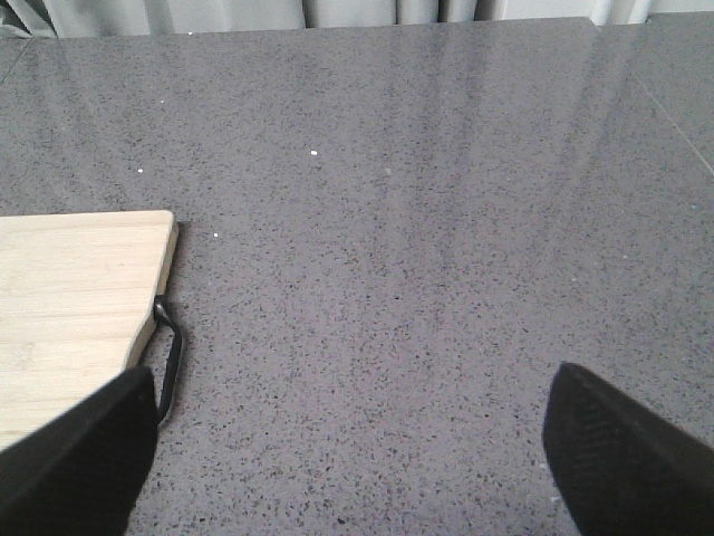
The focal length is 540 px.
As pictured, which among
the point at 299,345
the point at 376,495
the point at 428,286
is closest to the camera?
the point at 376,495

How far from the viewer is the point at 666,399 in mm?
332

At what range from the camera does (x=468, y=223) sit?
0.436 meters

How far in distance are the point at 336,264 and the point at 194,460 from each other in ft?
0.542

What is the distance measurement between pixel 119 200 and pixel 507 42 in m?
0.457

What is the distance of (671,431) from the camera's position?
0.086 metres

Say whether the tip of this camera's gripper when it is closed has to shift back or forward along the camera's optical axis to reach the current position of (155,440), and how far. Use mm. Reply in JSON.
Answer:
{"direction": "back", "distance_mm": 19}

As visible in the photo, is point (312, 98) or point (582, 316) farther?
point (312, 98)

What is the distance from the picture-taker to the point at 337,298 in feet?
1.263

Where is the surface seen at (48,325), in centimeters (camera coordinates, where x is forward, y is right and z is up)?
(35.0, -19.9, -4.4)

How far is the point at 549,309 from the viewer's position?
37.8 centimetres

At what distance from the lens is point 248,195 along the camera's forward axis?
0.460m

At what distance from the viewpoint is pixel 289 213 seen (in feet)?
1.460

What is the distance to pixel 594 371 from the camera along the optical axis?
1.128ft

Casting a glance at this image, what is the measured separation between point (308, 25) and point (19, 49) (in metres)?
0.334

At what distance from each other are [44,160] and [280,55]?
0.889ft

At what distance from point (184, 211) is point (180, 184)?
3.6 cm

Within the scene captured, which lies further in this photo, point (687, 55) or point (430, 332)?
point (687, 55)

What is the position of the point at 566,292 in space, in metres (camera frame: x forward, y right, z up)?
(0.388, 0.145, -0.025)

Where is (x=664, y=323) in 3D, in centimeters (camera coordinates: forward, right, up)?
(37.0, 20.4, -4.5)

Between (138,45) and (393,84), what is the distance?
0.304m

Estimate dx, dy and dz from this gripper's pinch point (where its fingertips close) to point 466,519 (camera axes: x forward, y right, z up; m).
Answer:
(0.169, 0.054, -0.105)

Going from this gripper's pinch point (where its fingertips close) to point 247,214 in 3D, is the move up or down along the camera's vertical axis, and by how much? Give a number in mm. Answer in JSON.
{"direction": "up", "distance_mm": 66}

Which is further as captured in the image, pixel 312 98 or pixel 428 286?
pixel 312 98

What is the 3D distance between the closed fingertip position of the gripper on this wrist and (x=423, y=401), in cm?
22.5

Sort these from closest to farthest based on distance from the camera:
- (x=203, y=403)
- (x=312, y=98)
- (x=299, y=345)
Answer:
(x=203, y=403), (x=299, y=345), (x=312, y=98)

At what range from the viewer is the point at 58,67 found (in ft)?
1.984
